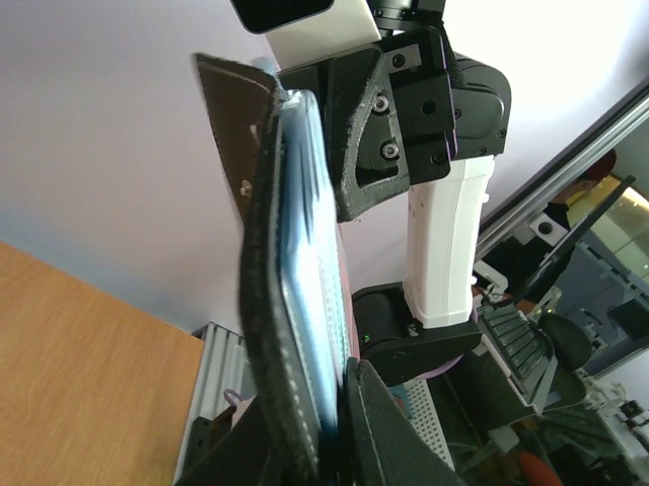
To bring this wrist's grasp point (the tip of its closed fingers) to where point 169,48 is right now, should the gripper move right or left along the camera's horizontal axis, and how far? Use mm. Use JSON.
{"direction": "left", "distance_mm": 208}

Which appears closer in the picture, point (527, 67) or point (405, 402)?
point (527, 67)

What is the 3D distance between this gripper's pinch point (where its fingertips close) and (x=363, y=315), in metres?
0.33

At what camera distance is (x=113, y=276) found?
0.73 metres

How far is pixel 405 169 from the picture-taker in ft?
0.61

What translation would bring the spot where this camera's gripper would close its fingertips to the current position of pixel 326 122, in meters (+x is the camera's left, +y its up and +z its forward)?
(-0.001, 0.078, 0.053)

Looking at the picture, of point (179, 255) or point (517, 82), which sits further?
point (179, 255)

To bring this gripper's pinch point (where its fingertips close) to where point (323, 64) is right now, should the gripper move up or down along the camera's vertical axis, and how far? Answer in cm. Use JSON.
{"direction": "up", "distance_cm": 11.0}

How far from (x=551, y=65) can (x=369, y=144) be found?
568mm

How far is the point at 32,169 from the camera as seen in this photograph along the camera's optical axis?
0.61 m

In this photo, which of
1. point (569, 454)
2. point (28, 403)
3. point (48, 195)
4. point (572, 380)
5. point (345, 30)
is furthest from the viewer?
point (569, 454)

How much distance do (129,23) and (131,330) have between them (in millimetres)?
475

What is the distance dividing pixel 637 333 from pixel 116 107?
364.5 centimetres

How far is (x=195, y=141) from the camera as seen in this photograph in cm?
61.3

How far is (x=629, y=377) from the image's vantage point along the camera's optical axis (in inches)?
111.88

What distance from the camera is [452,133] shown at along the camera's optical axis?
0.20 meters

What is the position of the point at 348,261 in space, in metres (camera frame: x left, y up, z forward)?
(-0.051, -0.041, 0.758)

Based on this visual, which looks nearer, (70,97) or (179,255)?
(70,97)

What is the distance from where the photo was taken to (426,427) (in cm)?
97.3

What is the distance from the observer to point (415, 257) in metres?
0.36

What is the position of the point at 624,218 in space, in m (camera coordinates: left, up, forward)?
(-2.603, 0.188, 3.378)

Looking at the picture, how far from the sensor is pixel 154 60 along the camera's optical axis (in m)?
0.55

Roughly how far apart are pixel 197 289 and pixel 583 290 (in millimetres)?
3570

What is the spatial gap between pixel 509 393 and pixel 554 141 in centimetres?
162.9

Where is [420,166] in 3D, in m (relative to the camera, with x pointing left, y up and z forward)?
(-0.049, 0.036, 0.196)

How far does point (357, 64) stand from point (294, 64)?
0.04 meters

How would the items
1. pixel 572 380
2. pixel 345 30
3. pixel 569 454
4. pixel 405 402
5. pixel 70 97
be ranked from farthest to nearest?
pixel 569 454
pixel 572 380
pixel 405 402
pixel 70 97
pixel 345 30
